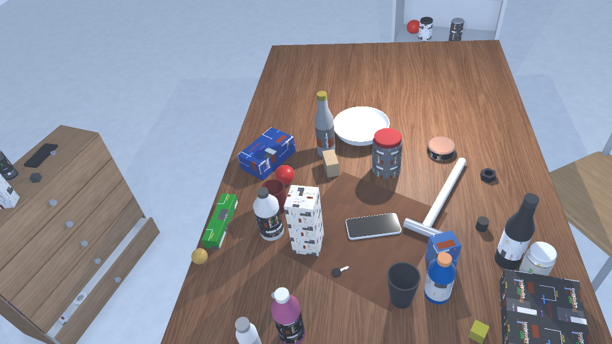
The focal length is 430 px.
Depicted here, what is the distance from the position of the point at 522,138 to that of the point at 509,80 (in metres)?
0.342

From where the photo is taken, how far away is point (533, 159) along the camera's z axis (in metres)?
1.323

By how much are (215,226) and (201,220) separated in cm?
127.7

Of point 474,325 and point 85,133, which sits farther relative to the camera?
point 85,133

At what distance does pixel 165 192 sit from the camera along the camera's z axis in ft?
8.595

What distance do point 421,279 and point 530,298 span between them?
0.240m

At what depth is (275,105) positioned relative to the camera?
1.660m

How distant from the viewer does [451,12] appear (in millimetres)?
2435

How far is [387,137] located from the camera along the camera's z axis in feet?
4.094

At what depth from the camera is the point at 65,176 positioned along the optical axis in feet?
5.892

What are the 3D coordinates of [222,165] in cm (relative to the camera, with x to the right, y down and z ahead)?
(-53.4, -4.1, 274.3)

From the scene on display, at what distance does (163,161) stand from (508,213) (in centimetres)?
223.0

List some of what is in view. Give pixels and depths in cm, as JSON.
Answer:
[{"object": "bowl", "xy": [359, 125], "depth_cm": 151.4}, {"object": "phone", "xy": [373, 226], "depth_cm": 118.8}, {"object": "bottle", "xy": [268, 215], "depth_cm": 112.2}, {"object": "cup", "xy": [403, 280], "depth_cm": 102.6}]

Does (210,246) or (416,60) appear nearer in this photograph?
(210,246)

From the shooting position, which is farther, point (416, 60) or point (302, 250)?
point (416, 60)

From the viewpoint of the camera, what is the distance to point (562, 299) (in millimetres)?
939

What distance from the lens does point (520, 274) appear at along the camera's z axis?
0.992m

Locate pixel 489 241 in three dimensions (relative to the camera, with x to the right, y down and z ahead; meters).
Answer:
(0.481, 0.182, 1.128)
